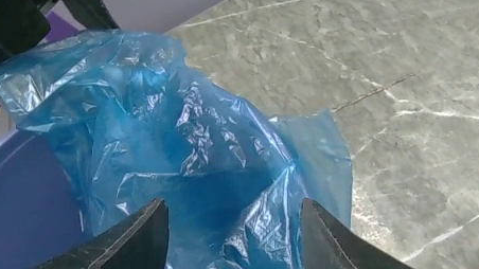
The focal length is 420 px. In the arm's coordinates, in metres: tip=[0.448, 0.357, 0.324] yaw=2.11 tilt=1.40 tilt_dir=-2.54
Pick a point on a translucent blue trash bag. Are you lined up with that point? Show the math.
Translucent blue trash bag: at (140, 129)
Spot straight below the gripper: (259, 233)
Error right in the image ~ -0.064 m
Error up in the image ~ 0.062 m
Image right, in the arm's axes = (cos(yaw), sin(yaw)) = (cos(2.11), sin(2.11)) = (-0.513, 0.858)
Image up, in the arm's axes = (-sin(yaw), cos(yaw)) = (-0.858, -0.513)
Move = error right * image right + error up * image up = -0.064 * (-0.513, 0.858) + 0.062 * (-0.858, -0.513) = (-0.020, -0.087) m
New position = tip + move = (0.448, 0.357) + (-0.020, -0.087) = (0.428, 0.270) m
Distance to move = sqrt((-0.020)**2 + (-0.087)**2) = 0.089 m
Lined up (within 0.02 m)? 0.089 >= 0.02, so no
